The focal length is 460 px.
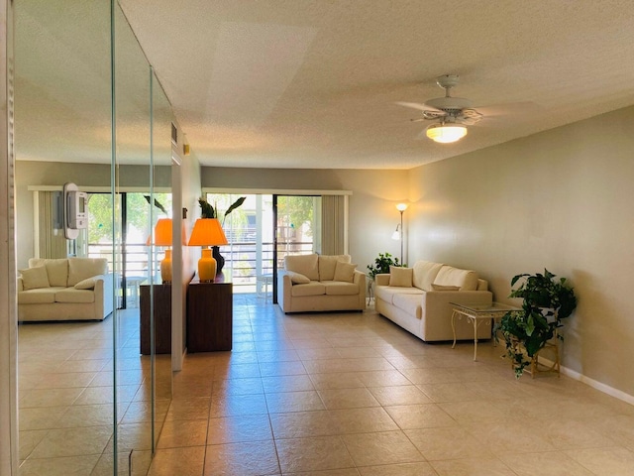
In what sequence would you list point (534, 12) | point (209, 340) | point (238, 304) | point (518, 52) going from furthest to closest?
point (238, 304) > point (209, 340) > point (518, 52) > point (534, 12)

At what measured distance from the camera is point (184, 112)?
4.02m

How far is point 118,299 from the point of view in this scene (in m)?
1.98

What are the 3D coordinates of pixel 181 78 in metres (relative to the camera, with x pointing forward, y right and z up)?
(3.12, -0.91, 1.07)

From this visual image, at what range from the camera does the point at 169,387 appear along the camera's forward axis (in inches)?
142

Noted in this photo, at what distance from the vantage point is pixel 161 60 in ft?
9.14

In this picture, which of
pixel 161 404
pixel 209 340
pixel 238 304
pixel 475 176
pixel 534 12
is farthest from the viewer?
pixel 238 304

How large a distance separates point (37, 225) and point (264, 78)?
223 centimetres

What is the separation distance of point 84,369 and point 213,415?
2.07 m

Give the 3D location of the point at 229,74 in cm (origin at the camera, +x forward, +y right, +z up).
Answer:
(303, -57, 107)

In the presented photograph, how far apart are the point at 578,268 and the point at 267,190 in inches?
208

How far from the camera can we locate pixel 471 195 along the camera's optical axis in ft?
20.6

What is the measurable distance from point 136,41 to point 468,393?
3548 millimetres

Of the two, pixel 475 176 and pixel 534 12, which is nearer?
pixel 534 12

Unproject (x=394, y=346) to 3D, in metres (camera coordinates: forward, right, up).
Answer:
(5.42, 0.91, -1.27)

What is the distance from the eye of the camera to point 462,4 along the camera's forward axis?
2.05m

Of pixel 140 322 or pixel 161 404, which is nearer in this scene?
pixel 140 322

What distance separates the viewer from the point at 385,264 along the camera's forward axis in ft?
26.5

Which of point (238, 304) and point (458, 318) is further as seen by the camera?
point (238, 304)

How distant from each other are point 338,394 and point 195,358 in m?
1.76

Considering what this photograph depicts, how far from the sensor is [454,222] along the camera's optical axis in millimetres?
6777

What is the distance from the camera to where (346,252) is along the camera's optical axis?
855 centimetres

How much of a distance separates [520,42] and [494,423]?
99.3 inches
